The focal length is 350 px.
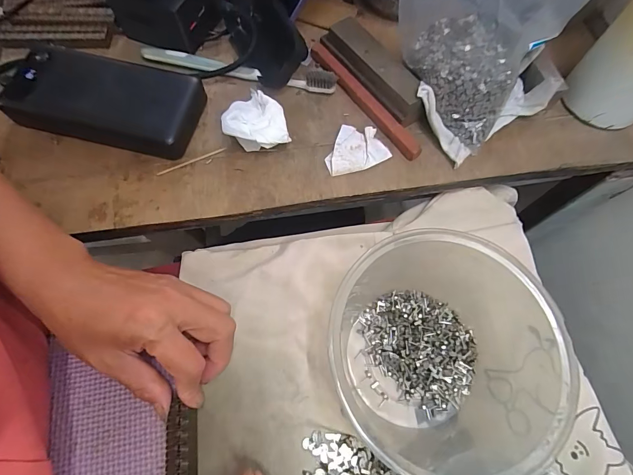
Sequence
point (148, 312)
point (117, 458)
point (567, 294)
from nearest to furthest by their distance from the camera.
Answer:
point (148, 312) → point (117, 458) → point (567, 294)

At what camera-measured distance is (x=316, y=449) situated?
238 millimetres

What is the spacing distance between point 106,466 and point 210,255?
0.16m

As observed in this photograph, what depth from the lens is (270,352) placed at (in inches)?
10.36

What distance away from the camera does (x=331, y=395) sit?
250 millimetres

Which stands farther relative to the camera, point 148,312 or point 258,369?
point 258,369

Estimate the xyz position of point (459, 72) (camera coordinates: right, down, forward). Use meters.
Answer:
(0.111, -0.128, 0.271)

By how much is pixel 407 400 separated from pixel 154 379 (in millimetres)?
178

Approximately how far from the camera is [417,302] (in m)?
0.28

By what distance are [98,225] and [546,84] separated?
1.249 feet

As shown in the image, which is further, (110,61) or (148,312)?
(110,61)

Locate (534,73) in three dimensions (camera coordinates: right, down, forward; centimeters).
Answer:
(20.1, -15.0, 32.2)

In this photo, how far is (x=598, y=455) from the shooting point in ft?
0.81

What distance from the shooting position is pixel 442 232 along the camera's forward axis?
0.758 feet

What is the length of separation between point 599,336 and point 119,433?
522 mm

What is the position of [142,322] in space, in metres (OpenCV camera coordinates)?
(-0.103, 0.050, 0.207)

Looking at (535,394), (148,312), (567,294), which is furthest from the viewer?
(567,294)

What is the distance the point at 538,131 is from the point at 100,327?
37.2 centimetres

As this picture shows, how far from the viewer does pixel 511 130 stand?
312mm

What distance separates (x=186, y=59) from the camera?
0.33 meters

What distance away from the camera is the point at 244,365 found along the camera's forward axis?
0.26 m

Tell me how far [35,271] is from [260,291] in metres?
0.14
